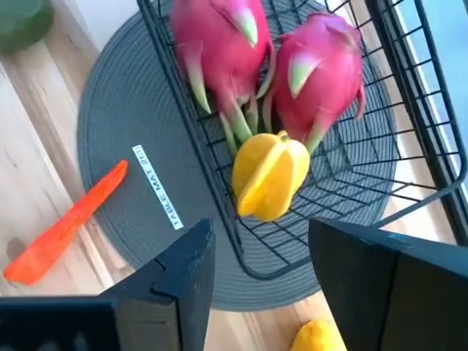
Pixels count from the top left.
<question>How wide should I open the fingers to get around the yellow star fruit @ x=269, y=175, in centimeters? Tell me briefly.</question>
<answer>Something like 6.5 centimeters.</answer>
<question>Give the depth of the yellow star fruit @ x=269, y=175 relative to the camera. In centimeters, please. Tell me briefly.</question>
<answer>Maybe 28.8 centimeters.</answer>
